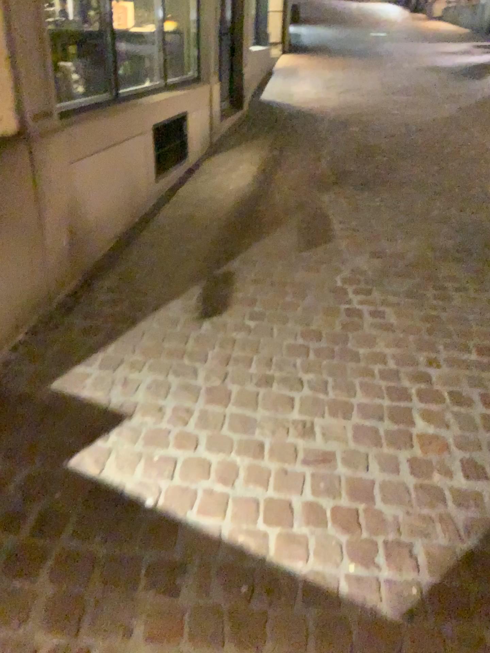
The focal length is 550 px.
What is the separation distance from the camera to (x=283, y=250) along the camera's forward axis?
2938 millimetres

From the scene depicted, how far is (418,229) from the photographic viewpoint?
324cm

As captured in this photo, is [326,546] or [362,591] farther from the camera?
[326,546]

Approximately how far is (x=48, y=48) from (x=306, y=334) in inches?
70.1

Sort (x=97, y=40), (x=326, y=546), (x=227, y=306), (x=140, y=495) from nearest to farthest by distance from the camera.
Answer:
1. (x=326, y=546)
2. (x=140, y=495)
3. (x=227, y=306)
4. (x=97, y=40)

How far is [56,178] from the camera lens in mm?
2217

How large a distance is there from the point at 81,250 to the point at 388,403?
1534 mm

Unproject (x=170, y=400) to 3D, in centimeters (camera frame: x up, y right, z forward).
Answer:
(-28, -25, 185)

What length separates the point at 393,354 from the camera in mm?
2133

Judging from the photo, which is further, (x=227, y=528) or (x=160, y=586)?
(x=227, y=528)

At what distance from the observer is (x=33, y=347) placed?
207 centimetres

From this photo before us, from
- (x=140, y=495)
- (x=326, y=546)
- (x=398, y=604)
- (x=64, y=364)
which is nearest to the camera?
(x=398, y=604)

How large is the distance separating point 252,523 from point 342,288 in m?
1.40

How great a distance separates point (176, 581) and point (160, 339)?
40.6 inches

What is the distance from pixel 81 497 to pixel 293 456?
0.62 meters

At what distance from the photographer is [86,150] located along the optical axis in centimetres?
247

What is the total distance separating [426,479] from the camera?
5.28 feet

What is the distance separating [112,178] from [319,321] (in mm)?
1307

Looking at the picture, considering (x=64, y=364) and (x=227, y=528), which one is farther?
(x=64, y=364)

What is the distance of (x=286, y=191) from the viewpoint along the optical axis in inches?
147

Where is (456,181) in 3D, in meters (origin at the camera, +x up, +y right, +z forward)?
(1.02, 1.58, 4.03)

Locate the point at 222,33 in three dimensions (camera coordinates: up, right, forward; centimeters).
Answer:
(252, -19, 480)

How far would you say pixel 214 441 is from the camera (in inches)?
66.7
